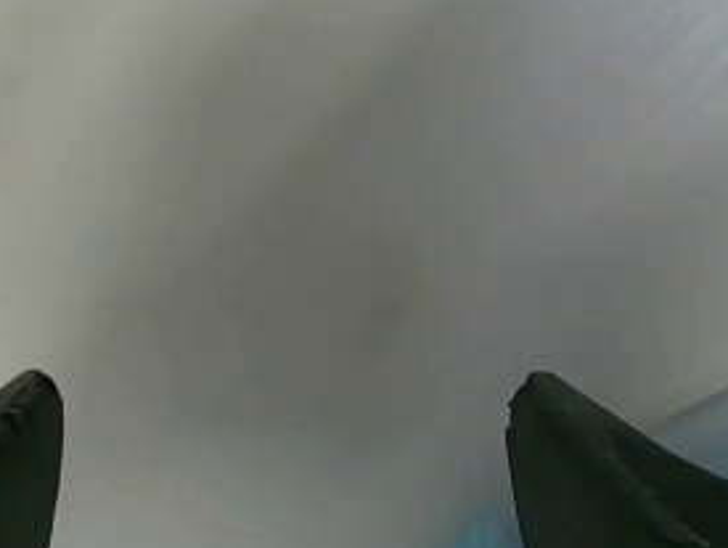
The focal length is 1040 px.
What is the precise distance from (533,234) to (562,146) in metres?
0.016

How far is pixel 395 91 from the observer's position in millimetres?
169

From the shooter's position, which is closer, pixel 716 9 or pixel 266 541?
pixel 716 9

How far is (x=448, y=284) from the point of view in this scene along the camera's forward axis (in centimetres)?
18.4

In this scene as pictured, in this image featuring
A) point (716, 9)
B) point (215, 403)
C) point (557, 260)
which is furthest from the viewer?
point (215, 403)

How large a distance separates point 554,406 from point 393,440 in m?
0.078

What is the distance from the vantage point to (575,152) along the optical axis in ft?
0.562

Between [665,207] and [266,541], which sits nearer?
[665,207]

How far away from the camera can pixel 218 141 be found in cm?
17.6

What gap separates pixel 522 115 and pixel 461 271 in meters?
0.030

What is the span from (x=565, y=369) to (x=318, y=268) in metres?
0.048

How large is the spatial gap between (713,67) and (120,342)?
115 mm

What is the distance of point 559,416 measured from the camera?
4.86 inches

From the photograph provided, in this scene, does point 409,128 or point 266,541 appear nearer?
point 409,128

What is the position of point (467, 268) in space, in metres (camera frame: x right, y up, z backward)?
(0.018, 0.001, -0.183)

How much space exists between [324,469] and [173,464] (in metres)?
0.031

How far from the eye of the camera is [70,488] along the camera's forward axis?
214 mm

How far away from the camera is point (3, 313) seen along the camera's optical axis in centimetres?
19.6

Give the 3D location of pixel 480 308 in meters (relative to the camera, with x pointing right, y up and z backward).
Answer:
(0.020, -0.006, -0.186)

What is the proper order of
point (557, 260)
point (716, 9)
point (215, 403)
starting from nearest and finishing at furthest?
point (716, 9), point (557, 260), point (215, 403)

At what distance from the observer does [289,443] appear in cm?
20.4

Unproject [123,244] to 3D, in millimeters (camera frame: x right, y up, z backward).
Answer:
(-44, 5, -187)

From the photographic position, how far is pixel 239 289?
0.619ft
